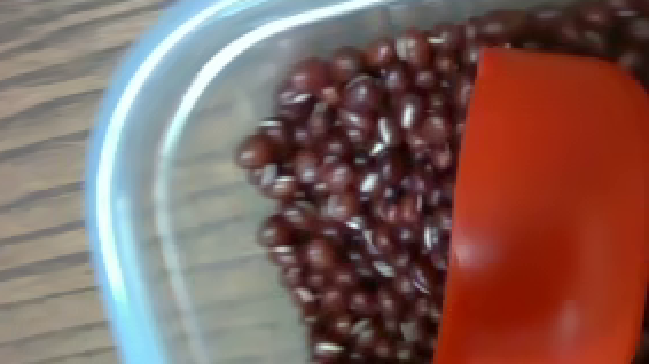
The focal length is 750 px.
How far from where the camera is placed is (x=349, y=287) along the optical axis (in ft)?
0.508

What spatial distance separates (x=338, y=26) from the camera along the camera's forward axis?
0.176 metres

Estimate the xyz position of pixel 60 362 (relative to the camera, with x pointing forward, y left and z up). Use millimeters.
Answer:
(215, 72, -51)

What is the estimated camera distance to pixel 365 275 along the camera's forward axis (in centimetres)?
15.5

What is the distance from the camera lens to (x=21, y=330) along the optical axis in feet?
0.709

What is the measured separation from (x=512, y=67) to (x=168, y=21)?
9.3cm

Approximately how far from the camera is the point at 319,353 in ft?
0.516

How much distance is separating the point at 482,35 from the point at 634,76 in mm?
31

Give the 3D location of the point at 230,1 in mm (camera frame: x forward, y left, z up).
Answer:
(182, 20, 41)

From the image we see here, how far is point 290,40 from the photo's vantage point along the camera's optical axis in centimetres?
18.0

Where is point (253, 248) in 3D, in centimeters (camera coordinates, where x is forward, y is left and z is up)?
(19.5, 1.7, -1.7)

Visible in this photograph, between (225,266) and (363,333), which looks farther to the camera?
(225,266)

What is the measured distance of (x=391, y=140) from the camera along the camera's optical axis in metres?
0.152

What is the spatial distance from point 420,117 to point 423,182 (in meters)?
0.013

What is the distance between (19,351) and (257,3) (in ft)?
0.388

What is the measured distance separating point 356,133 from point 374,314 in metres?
0.038

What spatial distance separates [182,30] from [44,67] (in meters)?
0.039

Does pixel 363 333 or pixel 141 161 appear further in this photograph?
pixel 141 161

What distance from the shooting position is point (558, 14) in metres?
0.146

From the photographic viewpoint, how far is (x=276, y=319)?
197 millimetres
